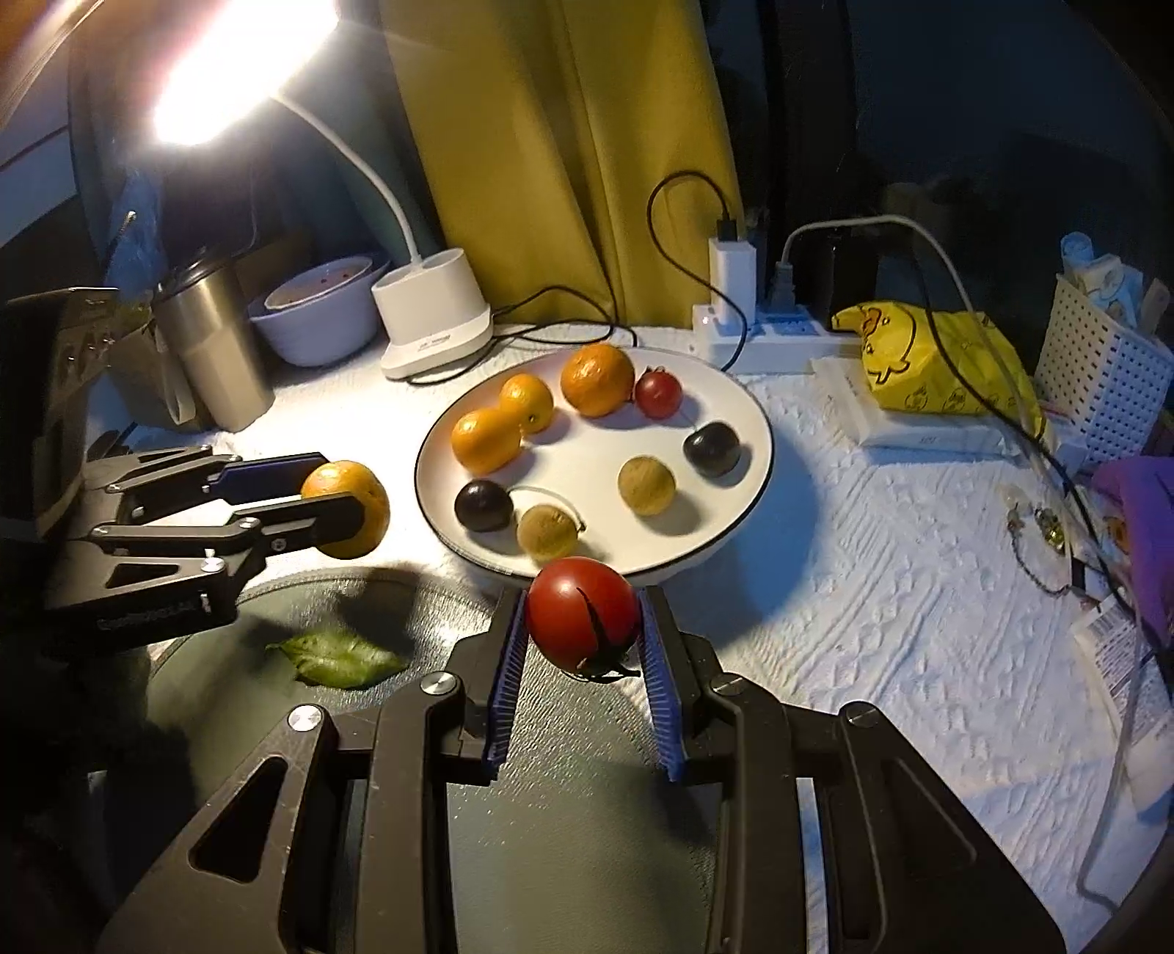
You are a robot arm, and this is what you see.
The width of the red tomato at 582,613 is 1 in.
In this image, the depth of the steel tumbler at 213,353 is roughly 11 in.
